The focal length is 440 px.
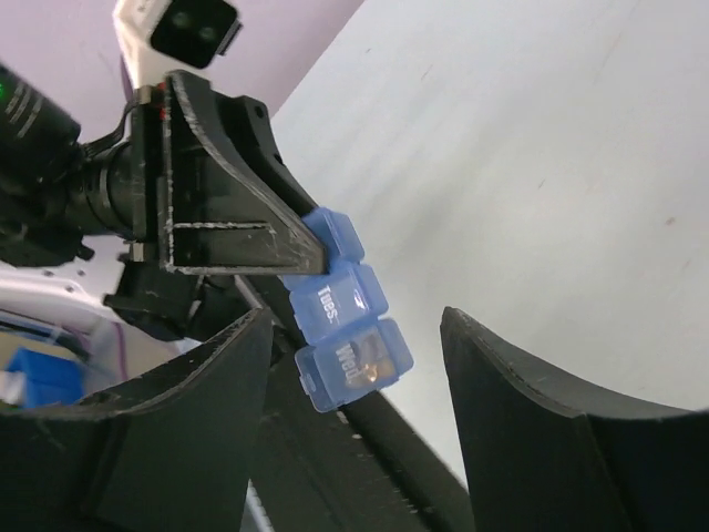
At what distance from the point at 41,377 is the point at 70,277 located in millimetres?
330

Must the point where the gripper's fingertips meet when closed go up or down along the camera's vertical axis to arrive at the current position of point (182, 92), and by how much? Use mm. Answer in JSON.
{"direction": "up", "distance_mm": 101}

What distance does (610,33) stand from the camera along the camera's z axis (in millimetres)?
412

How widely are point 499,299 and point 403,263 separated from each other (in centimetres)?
10.8

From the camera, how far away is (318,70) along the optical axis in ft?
2.298

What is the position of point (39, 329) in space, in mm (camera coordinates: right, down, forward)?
(-513, 98, 686)

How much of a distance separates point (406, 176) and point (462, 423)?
1.287 feet

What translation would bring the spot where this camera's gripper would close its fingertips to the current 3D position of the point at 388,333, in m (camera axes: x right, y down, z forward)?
(0.014, 0.012, 0.044)

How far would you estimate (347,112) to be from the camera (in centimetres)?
60.3

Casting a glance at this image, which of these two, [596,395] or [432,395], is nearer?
[596,395]

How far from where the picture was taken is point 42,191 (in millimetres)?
248

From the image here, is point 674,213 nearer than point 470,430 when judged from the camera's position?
No

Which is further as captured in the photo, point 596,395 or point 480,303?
point 480,303

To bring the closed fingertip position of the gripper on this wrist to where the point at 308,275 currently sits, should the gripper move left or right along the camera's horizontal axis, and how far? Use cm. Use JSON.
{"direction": "left", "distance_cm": 2.2}

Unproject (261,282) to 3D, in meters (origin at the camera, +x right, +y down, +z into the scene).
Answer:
(-0.124, 0.017, 0.554)

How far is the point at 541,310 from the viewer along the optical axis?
34.0cm

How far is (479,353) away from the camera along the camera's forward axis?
0.341 ft

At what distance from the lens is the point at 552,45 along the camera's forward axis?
447 millimetres

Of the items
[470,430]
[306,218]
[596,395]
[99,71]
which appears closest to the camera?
[596,395]

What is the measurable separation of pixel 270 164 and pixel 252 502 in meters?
0.337

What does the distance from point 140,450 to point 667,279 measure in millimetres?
344

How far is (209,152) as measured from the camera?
0.205 metres

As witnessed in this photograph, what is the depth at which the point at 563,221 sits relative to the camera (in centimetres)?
36.1

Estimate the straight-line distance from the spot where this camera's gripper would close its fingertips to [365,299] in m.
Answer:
0.042

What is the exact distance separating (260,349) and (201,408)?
0.048 m

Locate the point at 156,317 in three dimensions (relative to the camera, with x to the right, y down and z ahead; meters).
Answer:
(-0.199, 0.048, 0.424)

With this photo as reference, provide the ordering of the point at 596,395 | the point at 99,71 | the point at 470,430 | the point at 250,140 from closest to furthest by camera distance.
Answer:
the point at 596,395 → the point at 470,430 → the point at 250,140 → the point at 99,71
